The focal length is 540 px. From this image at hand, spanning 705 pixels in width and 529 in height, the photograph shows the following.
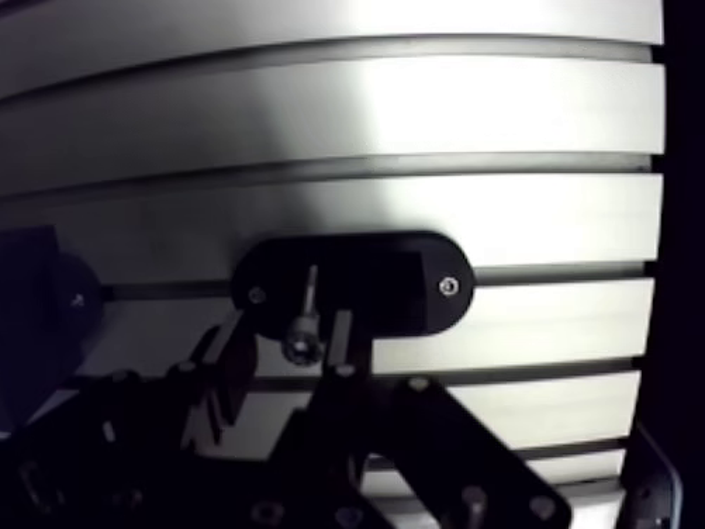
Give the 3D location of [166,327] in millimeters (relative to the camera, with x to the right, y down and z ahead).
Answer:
(-90, 30, 249)

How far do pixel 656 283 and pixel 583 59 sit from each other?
119mm

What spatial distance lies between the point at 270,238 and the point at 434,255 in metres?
0.07

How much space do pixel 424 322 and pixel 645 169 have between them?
12.4 centimetres

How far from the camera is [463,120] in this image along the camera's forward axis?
8.33 inches

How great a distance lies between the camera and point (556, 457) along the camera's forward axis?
260 mm

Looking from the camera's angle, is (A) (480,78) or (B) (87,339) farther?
(B) (87,339)

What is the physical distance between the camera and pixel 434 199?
22.2 centimetres

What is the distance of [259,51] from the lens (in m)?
0.21

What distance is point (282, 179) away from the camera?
0.23 metres

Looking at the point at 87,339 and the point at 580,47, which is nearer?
the point at 580,47

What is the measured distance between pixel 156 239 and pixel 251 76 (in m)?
0.08

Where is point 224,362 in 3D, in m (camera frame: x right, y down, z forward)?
(-0.036, 0.027, 0.145)

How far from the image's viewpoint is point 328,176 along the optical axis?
0.23 meters

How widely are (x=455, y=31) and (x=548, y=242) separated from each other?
0.323ft

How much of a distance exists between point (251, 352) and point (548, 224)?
13.5cm

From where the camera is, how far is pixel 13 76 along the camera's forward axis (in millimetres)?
214

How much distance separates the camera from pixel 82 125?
221 mm

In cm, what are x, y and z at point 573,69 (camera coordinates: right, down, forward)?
(9.1, -8.2, 20.2)

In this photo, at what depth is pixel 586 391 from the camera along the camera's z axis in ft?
0.81
